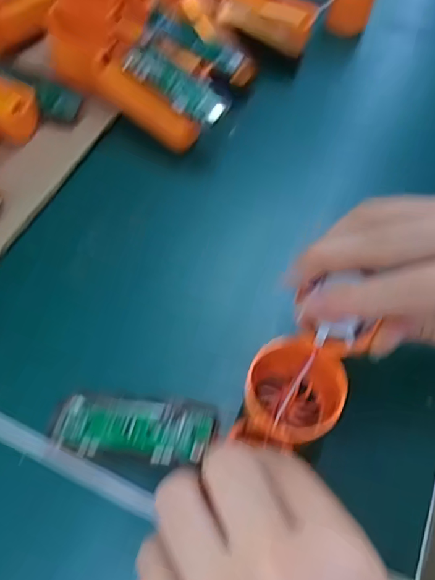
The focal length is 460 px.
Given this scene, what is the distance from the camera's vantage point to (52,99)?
329mm

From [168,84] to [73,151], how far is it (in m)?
0.081

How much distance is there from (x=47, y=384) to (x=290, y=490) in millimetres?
217

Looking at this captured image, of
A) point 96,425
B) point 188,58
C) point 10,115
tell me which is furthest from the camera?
point 188,58

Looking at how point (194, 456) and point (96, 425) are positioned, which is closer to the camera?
point (194, 456)

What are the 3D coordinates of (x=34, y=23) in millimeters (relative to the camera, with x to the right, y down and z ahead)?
(-137, -199, 346)

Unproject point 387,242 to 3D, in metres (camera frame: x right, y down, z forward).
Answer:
(0.070, -0.019, 0.189)

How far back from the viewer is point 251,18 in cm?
36.3

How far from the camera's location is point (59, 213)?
31.9cm

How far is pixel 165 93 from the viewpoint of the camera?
32.4 centimetres

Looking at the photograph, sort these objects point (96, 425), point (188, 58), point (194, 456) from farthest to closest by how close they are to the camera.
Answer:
point (188, 58), point (96, 425), point (194, 456)

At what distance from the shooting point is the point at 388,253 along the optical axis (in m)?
0.187

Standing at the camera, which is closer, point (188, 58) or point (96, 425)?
point (96, 425)

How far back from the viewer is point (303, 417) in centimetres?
24.1

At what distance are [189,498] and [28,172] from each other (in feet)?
0.812

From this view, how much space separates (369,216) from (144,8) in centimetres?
26.3

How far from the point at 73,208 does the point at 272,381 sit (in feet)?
0.603

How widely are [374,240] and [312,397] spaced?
0.316 ft

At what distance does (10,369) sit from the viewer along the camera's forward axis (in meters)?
0.298

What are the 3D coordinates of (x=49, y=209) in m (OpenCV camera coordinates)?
(-0.114, -0.055, 0.315)

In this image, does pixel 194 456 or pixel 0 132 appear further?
pixel 0 132

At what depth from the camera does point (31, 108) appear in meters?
0.314

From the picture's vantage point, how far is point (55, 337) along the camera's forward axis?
32.8 cm
